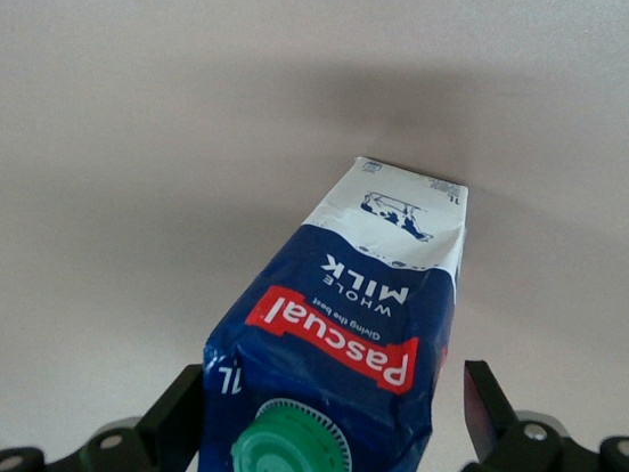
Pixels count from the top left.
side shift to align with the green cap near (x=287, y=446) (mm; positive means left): +11
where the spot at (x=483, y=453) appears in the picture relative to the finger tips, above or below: below
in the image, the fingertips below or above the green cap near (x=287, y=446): above
